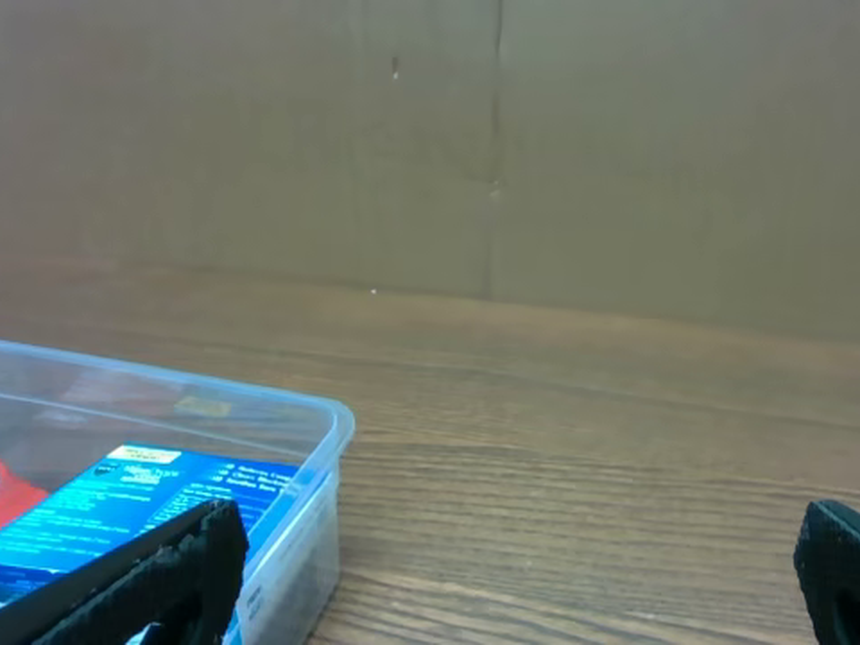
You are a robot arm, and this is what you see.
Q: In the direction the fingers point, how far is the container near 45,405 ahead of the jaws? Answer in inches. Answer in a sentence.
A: In the pointing direction, the distance still to close between the jaws and the container near 45,405 is 7.8 in.
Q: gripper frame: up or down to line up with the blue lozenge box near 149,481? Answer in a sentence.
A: In the end effector's frame, pointing straight at the blue lozenge box near 149,481 requires the gripper to move down.
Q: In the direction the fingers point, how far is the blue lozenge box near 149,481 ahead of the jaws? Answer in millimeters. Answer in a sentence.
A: Along the gripper's pointing direction, the blue lozenge box near 149,481 lies ahead of the fingertips by 138 mm.
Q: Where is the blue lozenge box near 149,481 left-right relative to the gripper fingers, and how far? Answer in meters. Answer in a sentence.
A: The horizontal offset in the image from the tool tip to the blue lozenge box near 149,481 is 0.168 m to the left.
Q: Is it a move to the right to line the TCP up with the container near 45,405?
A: No.
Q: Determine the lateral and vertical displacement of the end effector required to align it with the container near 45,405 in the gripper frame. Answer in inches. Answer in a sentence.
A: The alignment correction needed for the container near 45,405 in the gripper's frame is 10.3 in to the left and 4.2 in down.
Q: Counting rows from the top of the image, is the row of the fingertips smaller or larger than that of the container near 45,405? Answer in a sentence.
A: The row number is larger for the fingertips.
